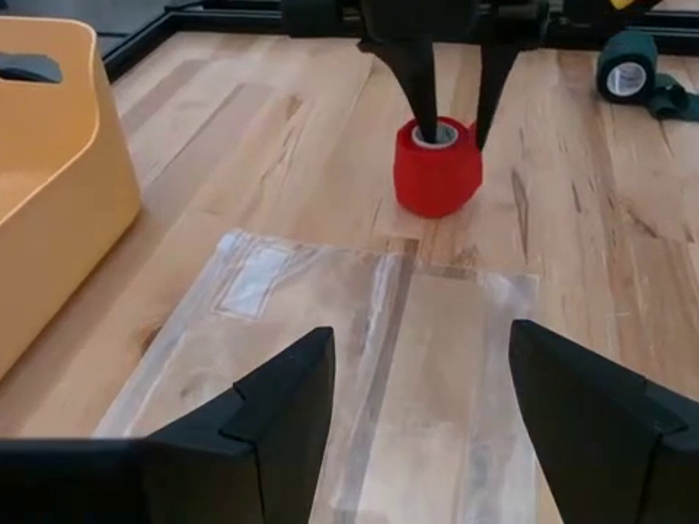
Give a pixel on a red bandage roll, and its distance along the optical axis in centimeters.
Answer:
[436,169], 30.7 centimeters

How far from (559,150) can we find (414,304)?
0.20m

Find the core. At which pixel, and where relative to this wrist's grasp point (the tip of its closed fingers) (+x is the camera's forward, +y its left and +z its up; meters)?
[436, 134], offset (0.198, -0.040, 0.103)

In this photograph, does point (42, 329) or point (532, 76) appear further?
point (532, 76)

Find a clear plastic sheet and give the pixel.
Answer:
[347,328]

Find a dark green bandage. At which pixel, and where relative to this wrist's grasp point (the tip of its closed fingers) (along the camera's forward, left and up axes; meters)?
(637, 70), offset (0.288, -0.235, 0.188)

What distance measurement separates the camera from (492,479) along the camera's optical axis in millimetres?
219

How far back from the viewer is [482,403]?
24.1cm

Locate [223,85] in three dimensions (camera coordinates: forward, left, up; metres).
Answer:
(0.499, 0.130, 0.184)

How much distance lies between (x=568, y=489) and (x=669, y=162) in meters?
0.37

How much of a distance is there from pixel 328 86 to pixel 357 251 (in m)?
0.24

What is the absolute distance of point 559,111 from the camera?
0.42 metres

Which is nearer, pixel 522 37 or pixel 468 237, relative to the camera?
pixel 522 37

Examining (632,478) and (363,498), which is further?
(363,498)

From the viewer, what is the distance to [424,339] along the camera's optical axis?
26.7 cm

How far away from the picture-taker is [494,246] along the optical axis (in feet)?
1.01

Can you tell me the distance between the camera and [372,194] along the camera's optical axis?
0.36 meters

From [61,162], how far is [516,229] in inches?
13.73

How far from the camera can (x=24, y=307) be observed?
10.52 inches

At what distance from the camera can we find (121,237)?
13.62 inches

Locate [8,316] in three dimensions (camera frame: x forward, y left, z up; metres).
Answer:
(0.258, 0.180, -0.029)
